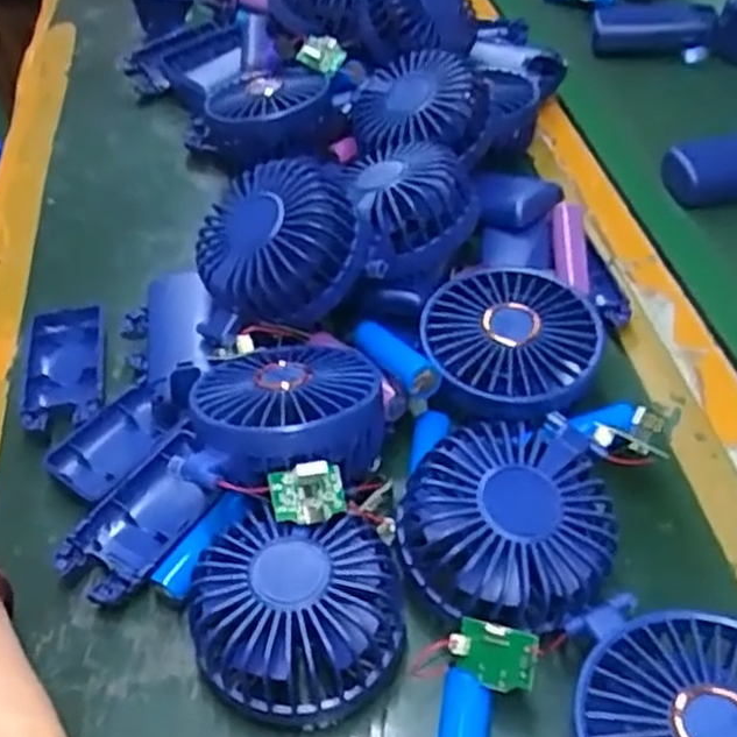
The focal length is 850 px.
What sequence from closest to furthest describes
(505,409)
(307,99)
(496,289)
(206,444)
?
(206,444) → (505,409) → (496,289) → (307,99)

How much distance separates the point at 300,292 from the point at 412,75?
0.681ft

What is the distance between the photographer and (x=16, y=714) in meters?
0.268

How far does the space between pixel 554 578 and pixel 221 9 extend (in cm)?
64.5

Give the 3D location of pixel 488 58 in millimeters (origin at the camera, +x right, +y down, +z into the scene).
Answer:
(93, -245, 685)

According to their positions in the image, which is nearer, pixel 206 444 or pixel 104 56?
pixel 206 444

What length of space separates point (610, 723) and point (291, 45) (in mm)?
527

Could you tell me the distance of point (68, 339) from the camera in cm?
50.3

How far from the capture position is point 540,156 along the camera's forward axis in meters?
0.637

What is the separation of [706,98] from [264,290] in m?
0.484

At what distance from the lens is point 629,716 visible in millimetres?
295

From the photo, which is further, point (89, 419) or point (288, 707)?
point (89, 419)

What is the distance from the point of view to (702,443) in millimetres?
421

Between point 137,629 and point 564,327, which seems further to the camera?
point 564,327

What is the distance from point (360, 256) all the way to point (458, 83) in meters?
0.170

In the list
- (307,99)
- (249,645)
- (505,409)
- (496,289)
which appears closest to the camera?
(249,645)

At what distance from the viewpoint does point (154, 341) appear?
0.469m

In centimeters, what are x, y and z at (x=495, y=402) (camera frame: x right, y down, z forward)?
(5.9, 1.6, 40.8)

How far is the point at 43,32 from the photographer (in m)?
0.866

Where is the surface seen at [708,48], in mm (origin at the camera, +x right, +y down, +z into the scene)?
(277, -263, 727)

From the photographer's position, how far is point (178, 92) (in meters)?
0.712

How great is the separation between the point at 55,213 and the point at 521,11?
49.6 centimetres

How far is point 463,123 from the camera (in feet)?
1.745
